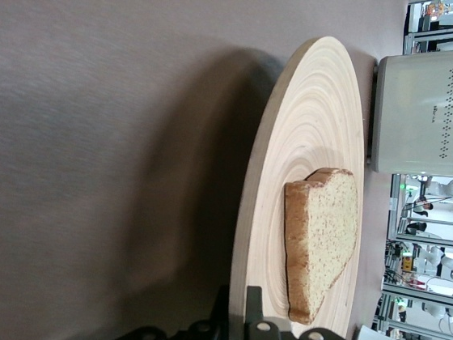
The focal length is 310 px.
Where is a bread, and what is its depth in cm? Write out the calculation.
Position in the image: (322, 235)
Edges: (321, 168), (321, 307)
Apparent span = 307 - 168 = 139 px
Real span ≈ 12.0 cm
Depth = focal length * real span / apparent span = 310 * 12.0 / 139 = 26.8 cm
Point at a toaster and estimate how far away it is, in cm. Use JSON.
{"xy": [419, 113], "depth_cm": 61.9}
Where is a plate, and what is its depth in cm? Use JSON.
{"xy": [310, 121], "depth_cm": 24.3}
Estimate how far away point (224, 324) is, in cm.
13.0
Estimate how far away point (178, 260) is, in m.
0.164
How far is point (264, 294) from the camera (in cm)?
21.3
